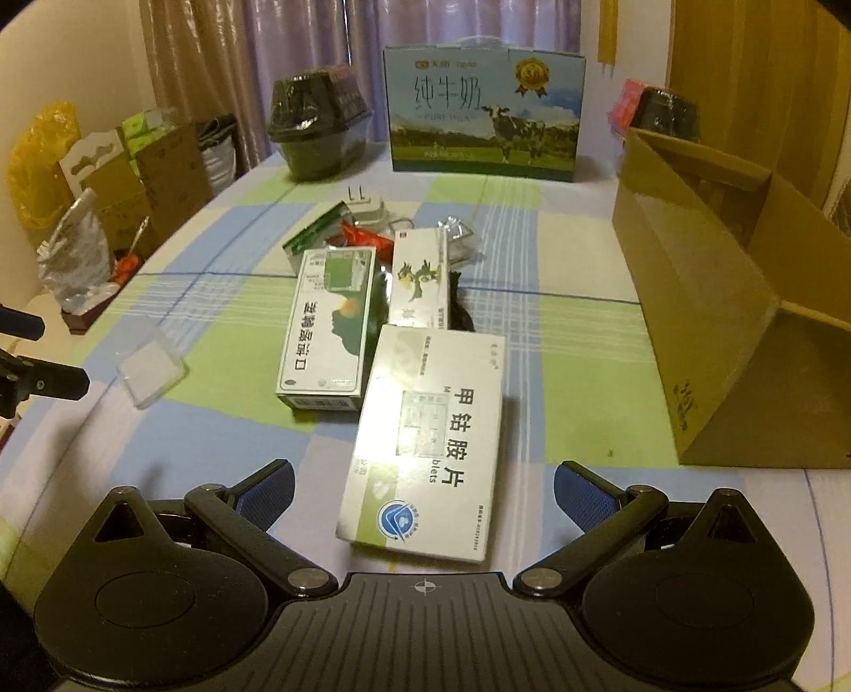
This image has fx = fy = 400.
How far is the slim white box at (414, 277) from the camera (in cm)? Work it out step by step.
Physical span ≈ 3.8 cm
Edge pixels: (392, 276), (448, 279)
Span in pixels = √((448 - 392)² + (279 - 276)²) = 56 px
Depth = focal length · physical span / span in pixels = 400 · 3.8 / 56 = 27.1 cm
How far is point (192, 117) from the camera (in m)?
1.342
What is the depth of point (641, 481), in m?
0.209
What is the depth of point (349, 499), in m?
0.184
